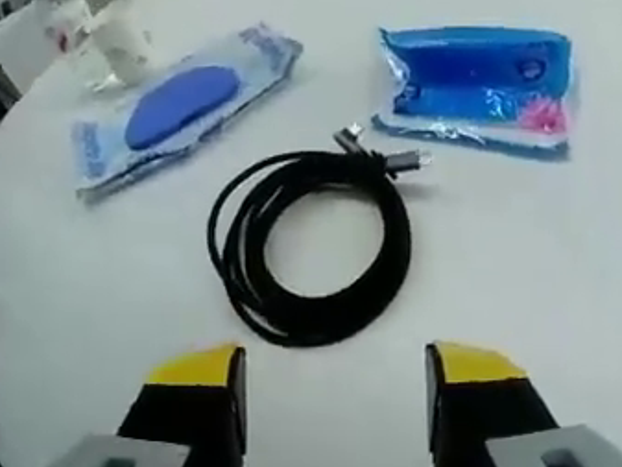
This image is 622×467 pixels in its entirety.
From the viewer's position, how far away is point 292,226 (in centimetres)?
22.3

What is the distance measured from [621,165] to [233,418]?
242 millimetres

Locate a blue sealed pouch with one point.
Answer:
[478,85]

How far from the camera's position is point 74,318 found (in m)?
0.227

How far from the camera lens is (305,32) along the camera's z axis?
0.345m

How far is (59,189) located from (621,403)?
1.429 feet

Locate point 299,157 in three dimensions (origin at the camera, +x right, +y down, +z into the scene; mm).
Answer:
(-7, -46, 234)

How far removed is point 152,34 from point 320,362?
0.491 m

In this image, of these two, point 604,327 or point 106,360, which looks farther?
point 106,360

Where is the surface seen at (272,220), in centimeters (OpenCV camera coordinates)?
(-2.2, -0.7, 21.8)

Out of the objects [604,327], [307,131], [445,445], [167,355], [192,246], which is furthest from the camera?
[307,131]

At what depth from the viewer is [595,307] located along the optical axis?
148 millimetres

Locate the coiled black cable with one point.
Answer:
[309, 246]

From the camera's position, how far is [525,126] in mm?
211

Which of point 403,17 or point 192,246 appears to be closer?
point 192,246

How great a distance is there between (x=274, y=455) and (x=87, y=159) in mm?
274

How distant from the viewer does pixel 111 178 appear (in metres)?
0.278

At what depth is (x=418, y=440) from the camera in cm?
14.5

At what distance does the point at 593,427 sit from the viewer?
0.121 metres
